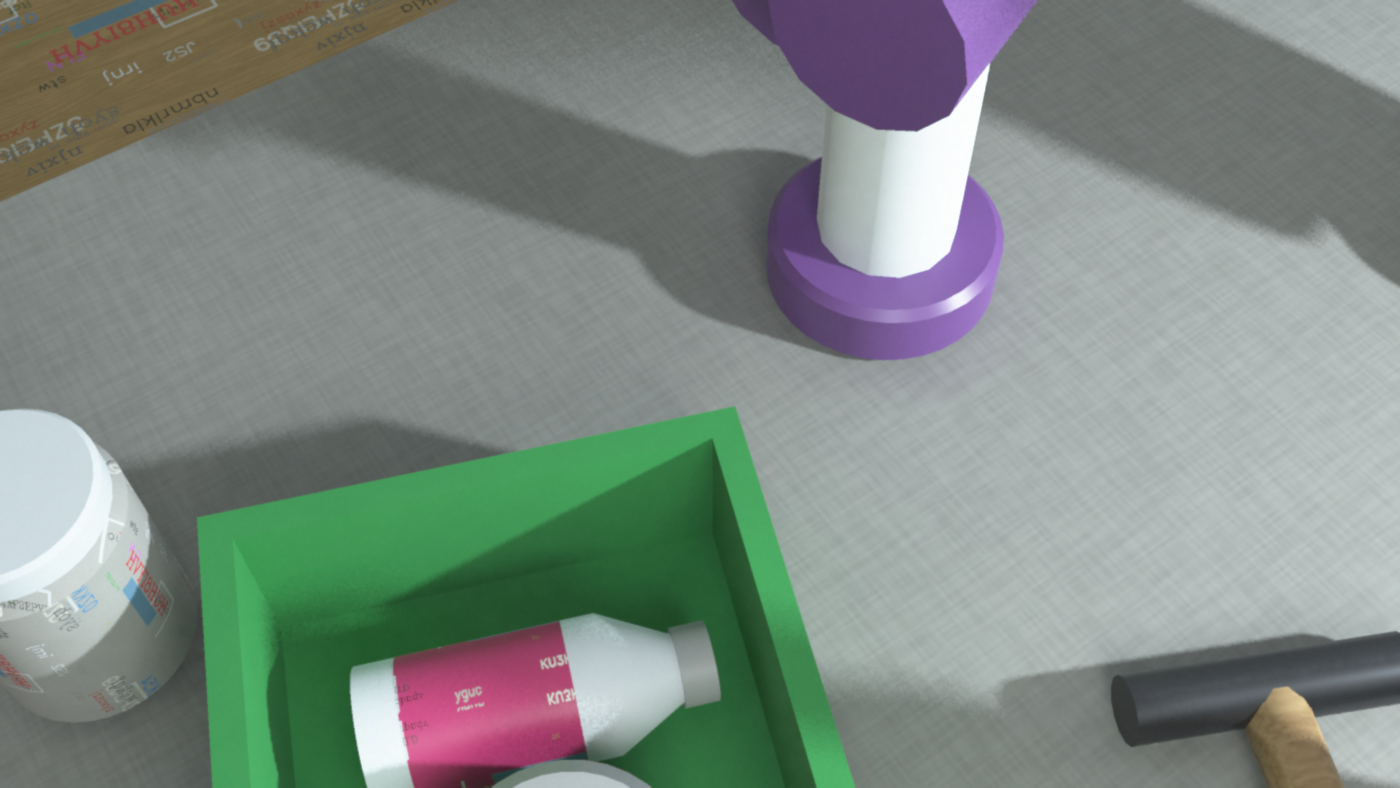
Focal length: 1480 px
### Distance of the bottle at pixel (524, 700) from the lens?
513 mm

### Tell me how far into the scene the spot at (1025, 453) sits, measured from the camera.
633 mm

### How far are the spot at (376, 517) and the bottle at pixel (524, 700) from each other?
87 mm

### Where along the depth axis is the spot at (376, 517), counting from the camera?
538 mm

